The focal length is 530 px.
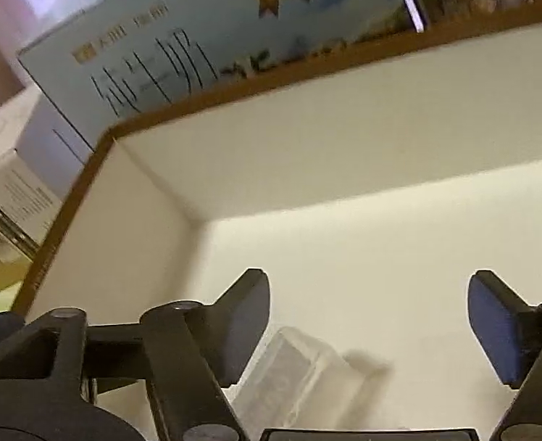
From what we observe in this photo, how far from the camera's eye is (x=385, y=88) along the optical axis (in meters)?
0.304

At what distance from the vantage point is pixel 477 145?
32.1 centimetres

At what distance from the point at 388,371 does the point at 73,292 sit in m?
0.208

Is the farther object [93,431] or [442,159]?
[442,159]

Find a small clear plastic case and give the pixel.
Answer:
(298, 379)

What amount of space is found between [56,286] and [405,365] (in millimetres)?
222

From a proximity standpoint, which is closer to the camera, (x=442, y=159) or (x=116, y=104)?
(x=442, y=159)

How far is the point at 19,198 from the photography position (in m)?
0.477

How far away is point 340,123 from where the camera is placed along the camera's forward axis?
1.097 feet

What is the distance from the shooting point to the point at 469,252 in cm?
31.0

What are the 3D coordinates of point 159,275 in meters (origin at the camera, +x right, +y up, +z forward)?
(-0.089, -0.044, 0.422)

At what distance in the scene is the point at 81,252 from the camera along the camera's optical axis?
360 mm

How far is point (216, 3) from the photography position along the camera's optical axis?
13.38 inches

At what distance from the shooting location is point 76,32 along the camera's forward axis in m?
0.355

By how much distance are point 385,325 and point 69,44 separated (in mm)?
288

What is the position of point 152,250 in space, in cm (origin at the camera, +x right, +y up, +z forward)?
(-9.4, -2.5, 42.2)

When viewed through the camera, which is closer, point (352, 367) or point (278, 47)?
point (352, 367)

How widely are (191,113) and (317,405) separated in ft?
0.668
